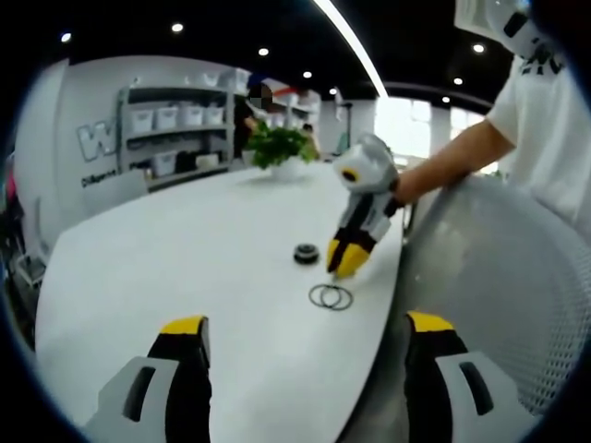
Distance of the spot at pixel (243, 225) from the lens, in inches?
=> 18.4 in
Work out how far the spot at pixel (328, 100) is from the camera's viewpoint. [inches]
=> 187.9 in
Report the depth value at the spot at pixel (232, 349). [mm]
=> 172 mm
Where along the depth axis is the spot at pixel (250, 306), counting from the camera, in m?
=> 0.234 m
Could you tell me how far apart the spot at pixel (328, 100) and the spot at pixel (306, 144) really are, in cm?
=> 510.2 cm
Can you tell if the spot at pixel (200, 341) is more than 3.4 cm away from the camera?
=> yes
